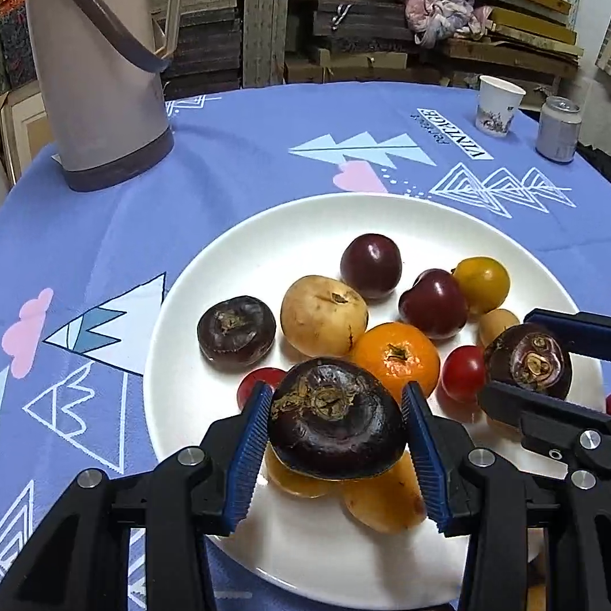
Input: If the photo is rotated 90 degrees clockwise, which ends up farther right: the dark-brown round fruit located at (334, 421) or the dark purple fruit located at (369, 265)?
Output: the dark purple fruit
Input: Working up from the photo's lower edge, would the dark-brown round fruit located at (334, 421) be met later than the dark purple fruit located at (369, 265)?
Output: no
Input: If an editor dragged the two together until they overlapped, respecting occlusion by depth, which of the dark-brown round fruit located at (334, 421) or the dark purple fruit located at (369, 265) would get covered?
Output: the dark purple fruit
